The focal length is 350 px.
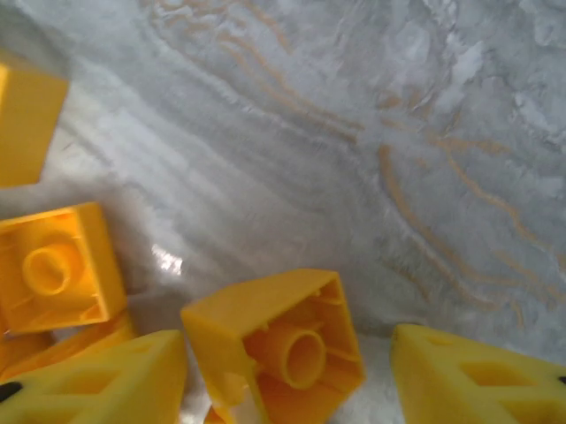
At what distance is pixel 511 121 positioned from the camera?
0.082m

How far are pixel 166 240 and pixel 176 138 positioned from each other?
0.029 meters

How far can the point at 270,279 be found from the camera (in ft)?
0.310

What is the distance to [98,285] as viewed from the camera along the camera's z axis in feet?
0.290

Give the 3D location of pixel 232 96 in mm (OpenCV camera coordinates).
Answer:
(-14, -30, 90)

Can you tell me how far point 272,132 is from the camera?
0.295ft

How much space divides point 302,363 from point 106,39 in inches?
3.81

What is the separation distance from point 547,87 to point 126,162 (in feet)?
0.356

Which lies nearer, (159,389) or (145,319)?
(159,389)

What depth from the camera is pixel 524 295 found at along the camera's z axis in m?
0.090

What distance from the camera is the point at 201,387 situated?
4.24 inches

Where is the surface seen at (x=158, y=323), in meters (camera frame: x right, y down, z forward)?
(-0.038, 0.034, 0.105)

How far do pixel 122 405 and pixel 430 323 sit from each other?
0.252 ft

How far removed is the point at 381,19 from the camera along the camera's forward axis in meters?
0.082

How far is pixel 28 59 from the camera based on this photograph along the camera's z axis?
9.5cm

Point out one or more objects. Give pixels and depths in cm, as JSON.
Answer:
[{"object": "orange brick", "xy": [283, 345], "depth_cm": 7.4}, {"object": "table", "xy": [354, 132], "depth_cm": 8.7}]

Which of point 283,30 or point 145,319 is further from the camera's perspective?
point 145,319
